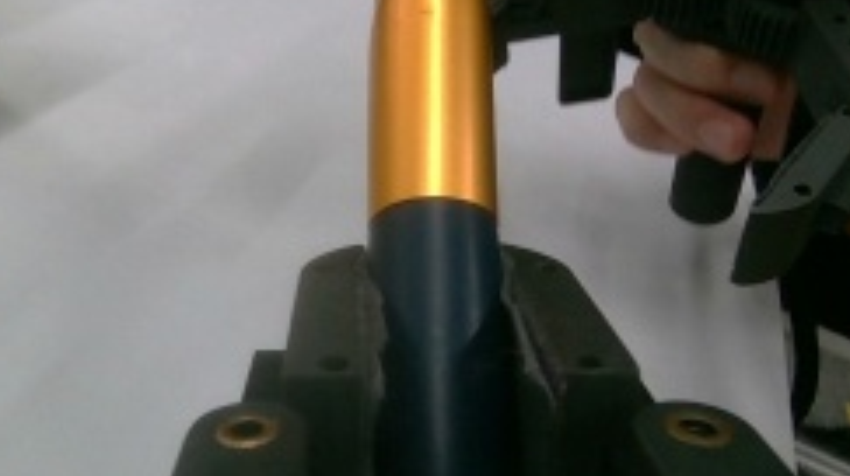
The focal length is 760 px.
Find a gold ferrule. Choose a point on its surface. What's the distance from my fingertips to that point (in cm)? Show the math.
Where the fingertips would meet: pixel (422, 313), depth ≈ 11.4 cm
Gold ferrule: pixel (431, 113), depth ≈ 8.9 cm
Ahead = object depth - fingertip depth = 8.9 - 11.4 = -2.5 cm
Right of the fingertips ≈ -0.1 cm
Down from the fingertips ≈ -2.5 cm
Total distance = √(ahead² + right² + down²) = √((-2.5)² + (-0.1)² + (-2.5)²) = 3.5 cm
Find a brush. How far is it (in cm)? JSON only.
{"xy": [445, 295], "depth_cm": 8.1}
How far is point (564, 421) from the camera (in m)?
0.064
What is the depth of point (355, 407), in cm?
6.7
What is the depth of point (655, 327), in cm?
29.4
